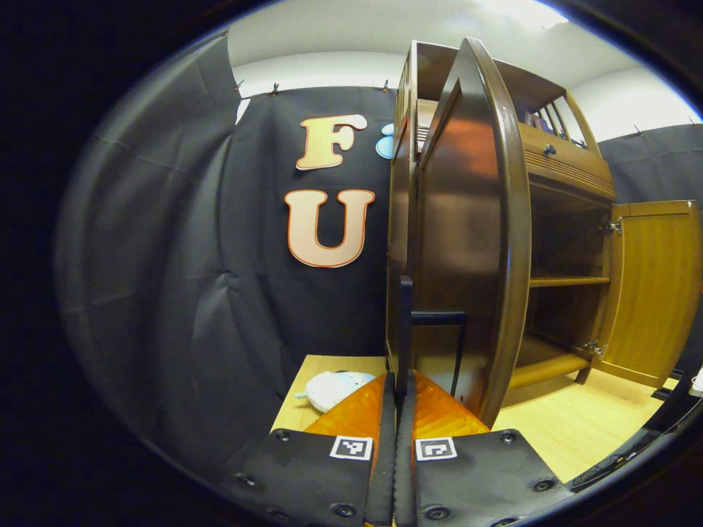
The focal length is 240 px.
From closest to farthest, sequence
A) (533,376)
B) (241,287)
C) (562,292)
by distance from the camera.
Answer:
(533,376)
(562,292)
(241,287)

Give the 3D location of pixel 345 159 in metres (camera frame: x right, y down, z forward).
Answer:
(-0.039, -0.433, 0.793)

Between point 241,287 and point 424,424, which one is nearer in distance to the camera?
point 424,424

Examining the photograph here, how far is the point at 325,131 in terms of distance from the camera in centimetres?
80.1

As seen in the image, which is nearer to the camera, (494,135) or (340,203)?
(494,135)

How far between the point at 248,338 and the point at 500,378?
94.0 centimetres

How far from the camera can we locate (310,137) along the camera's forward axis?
81.3 centimetres

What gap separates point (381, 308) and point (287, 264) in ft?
1.281

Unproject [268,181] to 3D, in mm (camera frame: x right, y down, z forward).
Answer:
(-352, -370, 863)

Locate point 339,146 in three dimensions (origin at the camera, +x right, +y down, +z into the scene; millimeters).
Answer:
(-67, -503, 790)

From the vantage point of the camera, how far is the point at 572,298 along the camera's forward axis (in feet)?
1.517

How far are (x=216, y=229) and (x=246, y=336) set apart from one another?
47.4cm

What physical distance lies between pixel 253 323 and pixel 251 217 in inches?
18.22

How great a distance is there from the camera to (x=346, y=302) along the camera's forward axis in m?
0.823

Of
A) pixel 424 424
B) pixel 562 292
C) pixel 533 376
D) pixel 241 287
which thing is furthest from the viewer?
pixel 241 287

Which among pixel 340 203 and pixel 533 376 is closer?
pixel 533 376

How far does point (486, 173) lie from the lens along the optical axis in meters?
0.098

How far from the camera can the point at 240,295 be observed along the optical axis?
32.81 inches

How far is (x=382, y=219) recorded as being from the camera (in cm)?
78.3

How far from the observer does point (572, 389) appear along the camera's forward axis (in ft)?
1.076

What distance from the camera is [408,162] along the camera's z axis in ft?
1.086

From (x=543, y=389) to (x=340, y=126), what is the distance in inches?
49.05

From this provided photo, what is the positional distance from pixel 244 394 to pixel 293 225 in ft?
2.620
